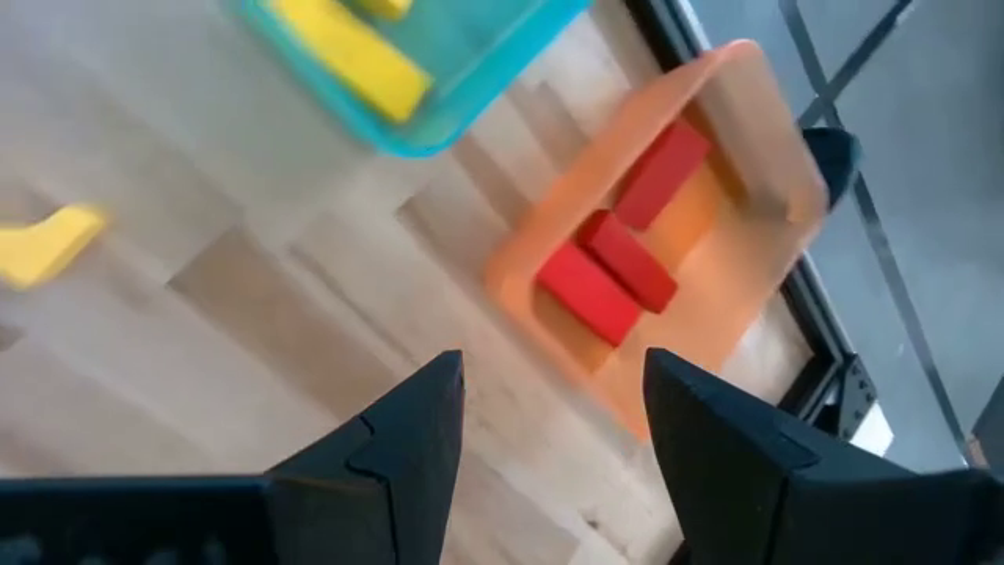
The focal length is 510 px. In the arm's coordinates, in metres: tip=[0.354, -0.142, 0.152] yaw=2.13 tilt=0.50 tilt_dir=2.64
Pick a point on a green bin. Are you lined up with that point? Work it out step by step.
Green bin: at (421, 113)
Going straight down, the gripper lands at: (393, 283)
Error right in the picture ≈ 0.012 m
Error up in the picture ≈ 0.081 m
Picture right, in the arm's axes = (cos(yaw), sin(yaw)) = (cos(2.13), sin(2.13)) = (-0.531, 0.848)
Picture up, in the arm's axes = (-sin(yaw), cos(yaw)) = (-0.848, -0.531)
Move = error right × picture right + error up × picture up = 0.012 × (-0.531, 0.848) + 0.081 × (-0.848, -0.531) = (-0.075, -0.033) m
Goal = tip + move = (0.354, -0.142) + (-0.075, -0.033) = (0.279, -0.175) m
Length of the move = √((-0.075)² + (-0.033)²) = 0.082 m
Lined up (within 0.02 m)? 0.082 ≥ 0.02, so no
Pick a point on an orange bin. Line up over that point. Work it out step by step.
Orange bin: at (738, 174)
Going straight down, the gripper lands at: (393, 283)
Error right in the picture ≈ 0.224 m
Error up in the picture ≈ 0.063 m
Picture right, in the arm's axes = (cos(yaw), sin(yaw)) = (cos(2.13), sin(2.13)) = (-0.531, 0.848)
Picture up, in the arm's axes = (-sin(yaw), cos(yaw)) = (-0.848, -0.531)
Move = error right × picture right + error up × picture up = 0.224 × (-0.531, 0.848) + 0.063 × (-0.848, -0.531) = (-0.172, 0.156) m
Goal = tip + move = (0.354, -0.142) + (-0.172, 0.156) = (0.182, 0.014) m
Length of the move = √((-0.172)² + 0.156²) = 0.232 m
Lined up before the move (within 0.02 m)? 0.232 ≥ 0.02, so no
